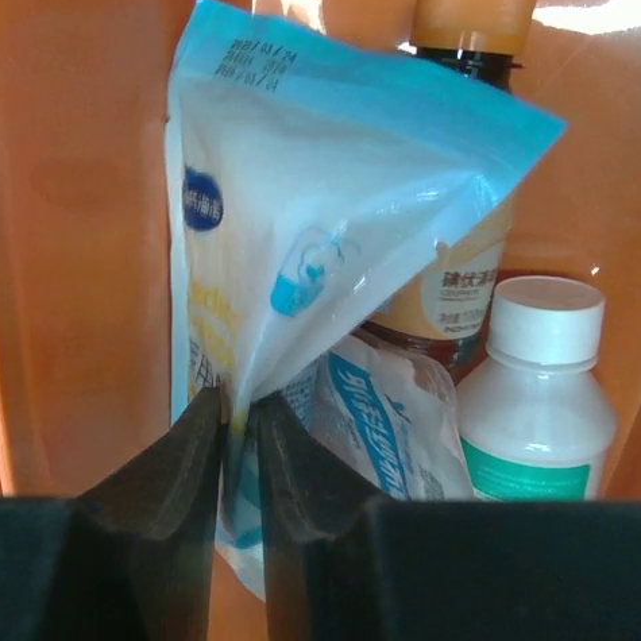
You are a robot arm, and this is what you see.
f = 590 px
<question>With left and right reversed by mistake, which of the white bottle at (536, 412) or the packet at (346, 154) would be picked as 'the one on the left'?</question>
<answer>the white bottle</answer>
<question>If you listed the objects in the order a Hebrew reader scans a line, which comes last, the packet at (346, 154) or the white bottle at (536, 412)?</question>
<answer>the packet</answer>
